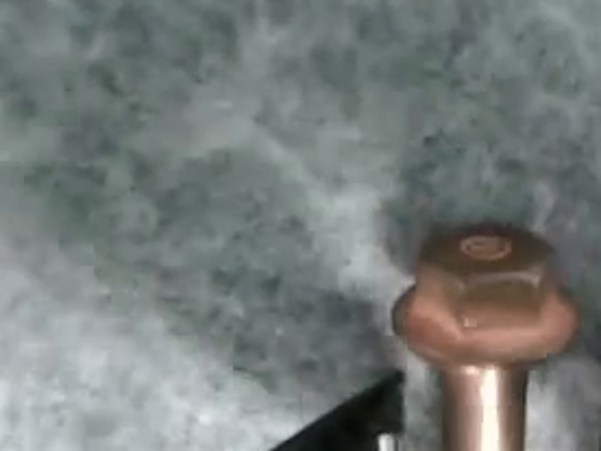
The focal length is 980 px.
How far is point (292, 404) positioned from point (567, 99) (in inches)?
1.84

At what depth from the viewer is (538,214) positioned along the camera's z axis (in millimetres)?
104

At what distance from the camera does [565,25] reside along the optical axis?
9.8cm

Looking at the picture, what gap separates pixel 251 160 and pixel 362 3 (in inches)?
0.79

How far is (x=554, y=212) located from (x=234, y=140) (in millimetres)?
35

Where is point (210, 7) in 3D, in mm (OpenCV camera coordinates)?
(-9, -22, 101)

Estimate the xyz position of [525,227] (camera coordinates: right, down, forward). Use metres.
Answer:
(0.024, 0.000, 0.105)

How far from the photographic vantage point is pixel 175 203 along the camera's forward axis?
0.11m

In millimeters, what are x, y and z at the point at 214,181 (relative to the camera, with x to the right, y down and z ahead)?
(-9, -5, 107)

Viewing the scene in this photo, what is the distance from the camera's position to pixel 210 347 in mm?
113

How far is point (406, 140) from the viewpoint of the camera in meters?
0.10

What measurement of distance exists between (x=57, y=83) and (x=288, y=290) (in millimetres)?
32

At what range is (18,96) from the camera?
106 millimetres

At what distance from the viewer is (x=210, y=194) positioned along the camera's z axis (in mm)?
107

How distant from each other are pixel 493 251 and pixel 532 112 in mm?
15

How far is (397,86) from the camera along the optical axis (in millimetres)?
101

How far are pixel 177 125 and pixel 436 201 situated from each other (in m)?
0.03

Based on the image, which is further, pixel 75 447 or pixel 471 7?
pixel 75 447

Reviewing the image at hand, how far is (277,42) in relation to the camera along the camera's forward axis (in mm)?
101
